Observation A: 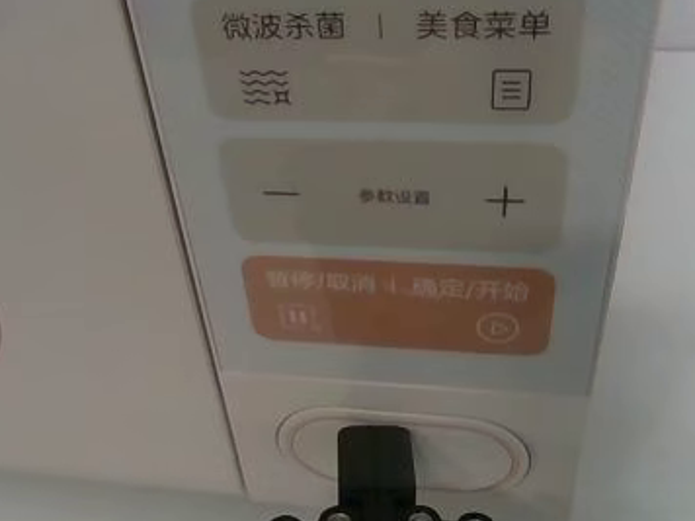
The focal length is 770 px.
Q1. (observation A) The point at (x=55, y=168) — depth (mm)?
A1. 140 mm

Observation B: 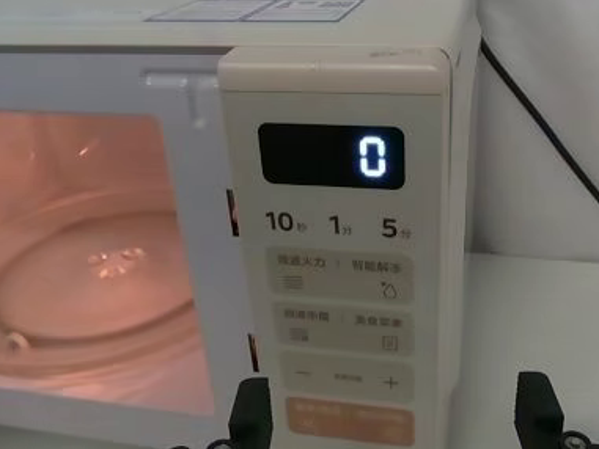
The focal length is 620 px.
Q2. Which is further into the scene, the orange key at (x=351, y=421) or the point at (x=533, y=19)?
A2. The point at (x=533, y=19)

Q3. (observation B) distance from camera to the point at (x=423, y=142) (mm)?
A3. 207 mm

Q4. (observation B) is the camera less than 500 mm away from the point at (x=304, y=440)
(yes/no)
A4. Yes

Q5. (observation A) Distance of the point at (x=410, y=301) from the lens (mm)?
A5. 148 mm

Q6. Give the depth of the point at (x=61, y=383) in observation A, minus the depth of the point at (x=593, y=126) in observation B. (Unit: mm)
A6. -280 mm

